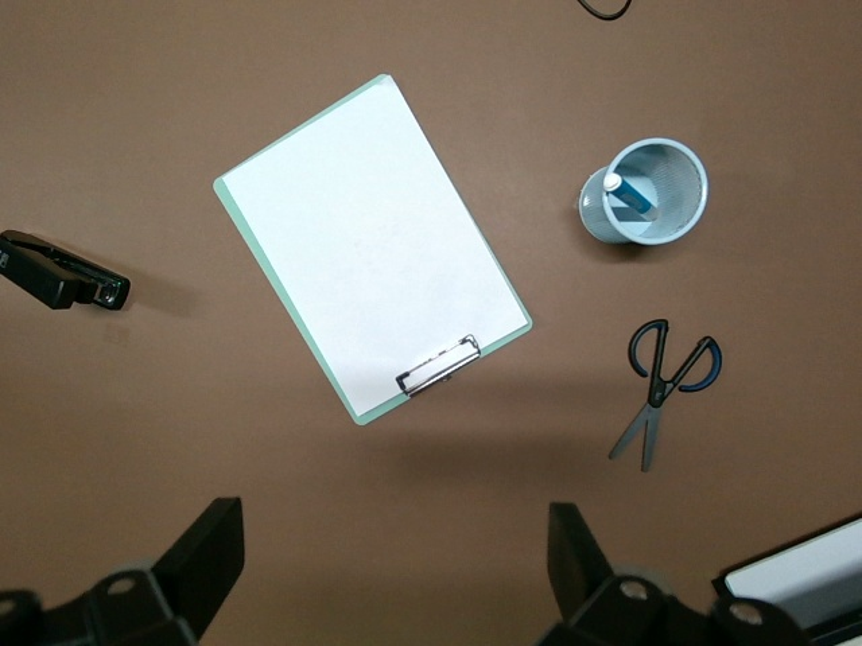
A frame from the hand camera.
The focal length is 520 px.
Query: Teleop check: in the wrist view, should I jog up or down to line up with the blue marker seen at (x=617, y=187), and how far? Answer in a sentence.
Result: From the hand camera's perspective, the blue marker seen at (x=617, y=187) is offset from the gripper centerline by 14.1 cm up.
Query: left or right of the jaws: the blue marker seen at (x=617, y=187)
Answer in a sentence.
Result: For alignment with the blue marker seen at (x=617, y=187), the direction of travel is right.
Query: How far in front of the tool tip does the blue marker seen at (x=617, y=187) sit along the approach axis, ignoring sideways offset? Answer in a sentence.
Result: Along where the gripper points, the separation between its tips and the blue marker seen at (x=617, y=187) is 27.7 cm.
